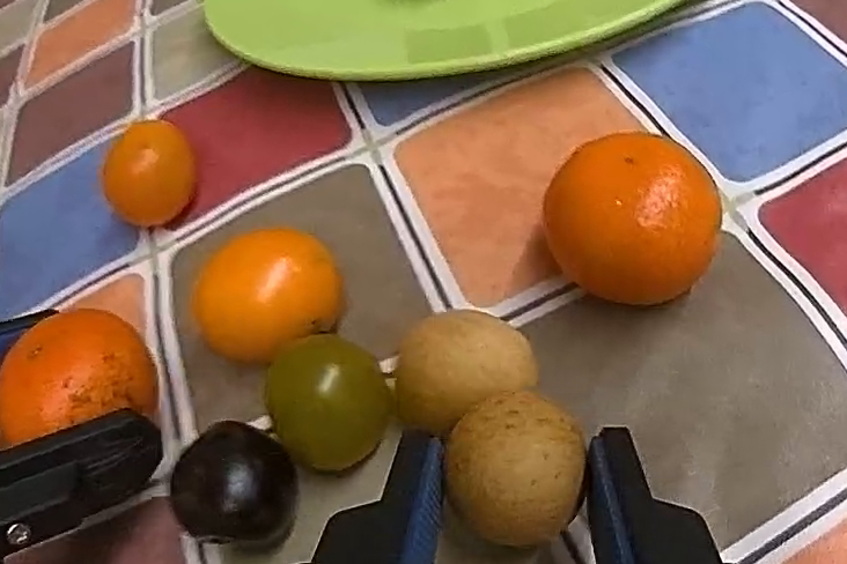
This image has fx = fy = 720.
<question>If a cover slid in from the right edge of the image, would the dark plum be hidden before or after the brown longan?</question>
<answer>after</answer>
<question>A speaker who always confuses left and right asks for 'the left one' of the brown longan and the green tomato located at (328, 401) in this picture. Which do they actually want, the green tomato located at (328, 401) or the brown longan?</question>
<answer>the brown longan</answer>
